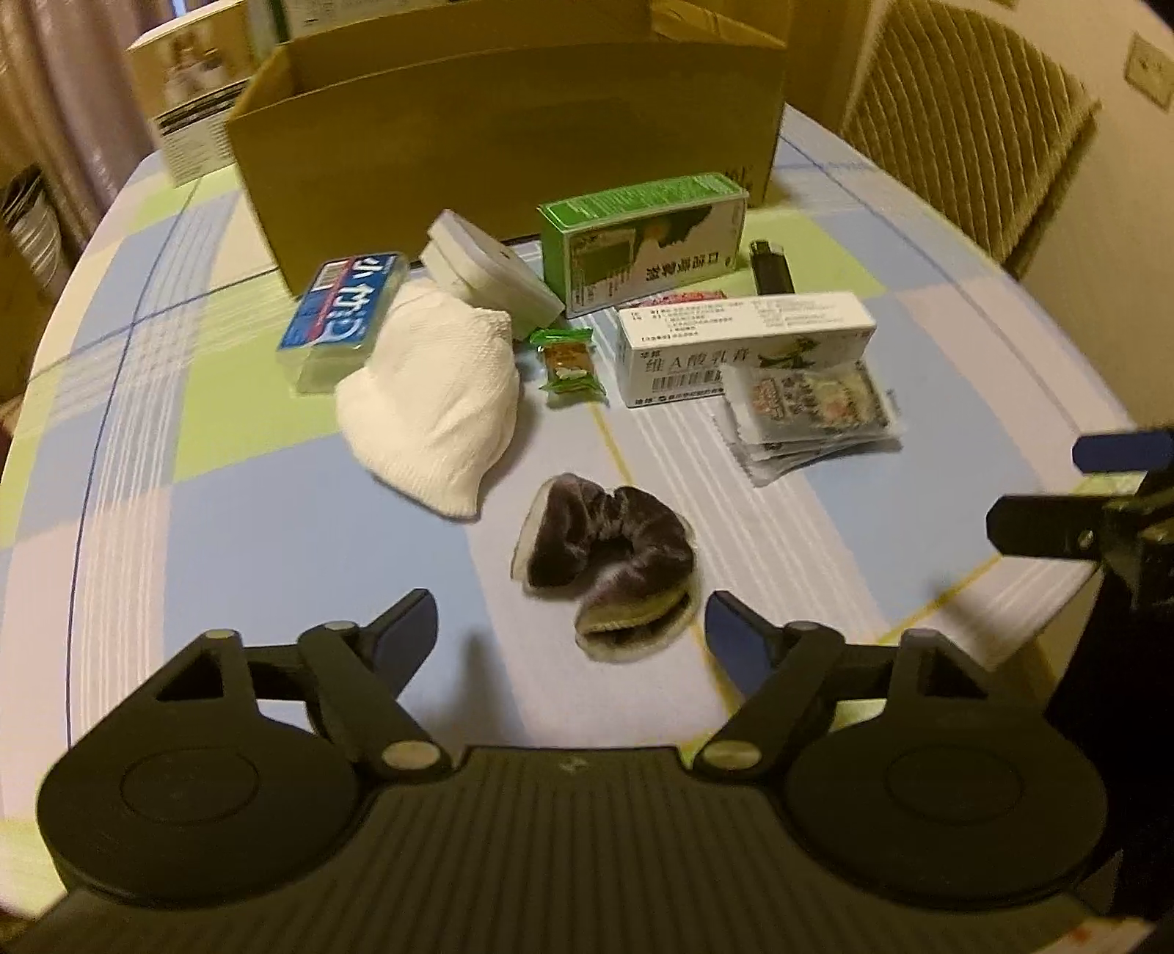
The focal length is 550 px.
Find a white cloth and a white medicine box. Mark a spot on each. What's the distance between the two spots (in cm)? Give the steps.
White cloth: pixel (432, 403), depth ≈ 20.9 cm
White medicine box: pixel (741, 345), depth ≈ 23.0 cm
Offset across the image ≈ 13.2 cm
Depth offset = 23.0 - 20.9 = 2.1 cm
Total distance = √(offset across the image² + depth offset²) = √(13.2² + 2.1²) = 13.4 cm
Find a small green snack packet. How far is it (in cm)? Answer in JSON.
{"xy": [569, 359], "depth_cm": 25.0}
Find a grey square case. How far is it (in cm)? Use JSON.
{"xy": [488, 264], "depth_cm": 22.5}
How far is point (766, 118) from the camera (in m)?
0.293
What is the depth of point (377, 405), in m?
0.219
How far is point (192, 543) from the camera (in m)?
0.210
